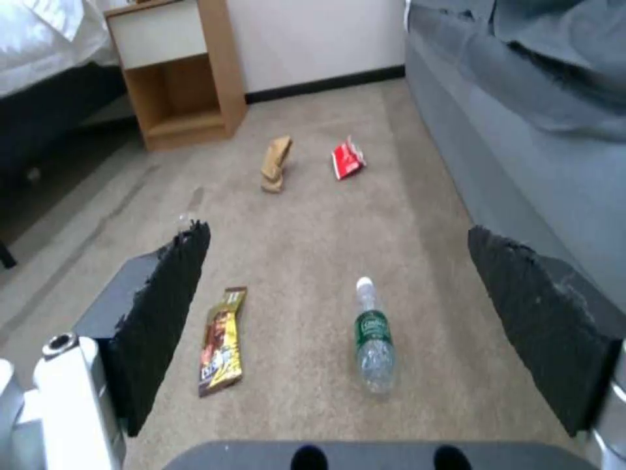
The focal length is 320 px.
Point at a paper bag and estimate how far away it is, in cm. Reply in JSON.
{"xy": [274, 163], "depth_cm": 99.6}
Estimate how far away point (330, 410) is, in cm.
49.4
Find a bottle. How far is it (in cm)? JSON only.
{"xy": [374, 337], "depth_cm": 48.7}
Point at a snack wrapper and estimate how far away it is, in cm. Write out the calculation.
Pixel: (222, 341)
Edges: (219, 388), (224, 298)
Size in the image = √((224 − 219)² + (388 − 298)²) = 90 px
Real size ≈ 16.6 cm
Depth = focal length × real size / size in the image = 320 × 16.6 / 90 = 59.0 cm
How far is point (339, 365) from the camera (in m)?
0.546
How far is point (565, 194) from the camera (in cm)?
34.4
